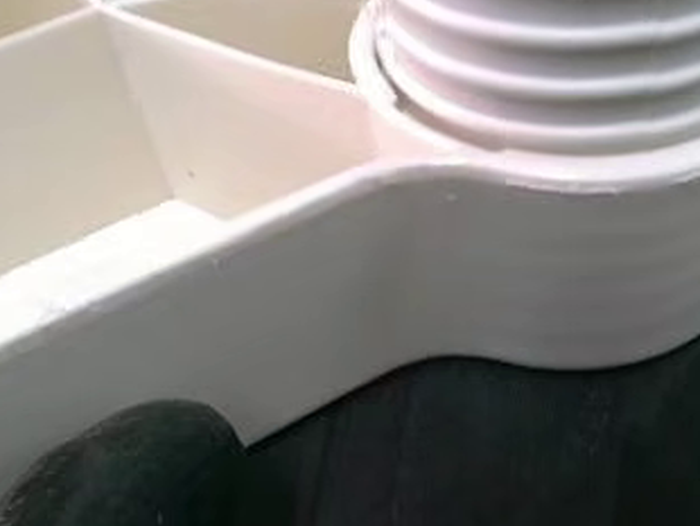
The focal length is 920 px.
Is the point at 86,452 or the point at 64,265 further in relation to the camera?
the point at 64,265

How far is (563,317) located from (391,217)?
2.6 centimetres

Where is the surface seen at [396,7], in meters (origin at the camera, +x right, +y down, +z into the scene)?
(0.004, -0.024, 0.087)

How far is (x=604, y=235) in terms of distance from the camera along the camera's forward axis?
0.302ft

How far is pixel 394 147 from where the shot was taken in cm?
9.7

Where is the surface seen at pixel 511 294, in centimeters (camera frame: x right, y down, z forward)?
(1.8, 0.4, 10.4)

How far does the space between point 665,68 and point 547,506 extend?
0.050 m

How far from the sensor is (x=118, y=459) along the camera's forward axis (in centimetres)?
7.7

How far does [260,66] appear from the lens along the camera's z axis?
11.2 centimetres

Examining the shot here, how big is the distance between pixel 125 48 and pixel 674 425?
0.293 feet

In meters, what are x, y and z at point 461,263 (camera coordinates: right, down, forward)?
(0.012, 0.000, 0.102)

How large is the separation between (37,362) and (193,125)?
5.7cm

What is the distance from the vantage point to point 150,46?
128mm

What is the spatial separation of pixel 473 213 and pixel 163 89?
0.058 meters

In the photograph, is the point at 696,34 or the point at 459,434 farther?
the point at 459,434

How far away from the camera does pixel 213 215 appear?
0.146 metres

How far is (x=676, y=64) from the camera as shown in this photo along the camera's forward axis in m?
0.082

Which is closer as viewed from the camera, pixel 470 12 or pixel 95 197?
pixel 470 12

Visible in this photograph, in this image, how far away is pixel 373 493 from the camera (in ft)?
0.351

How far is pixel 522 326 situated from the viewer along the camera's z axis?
108mm
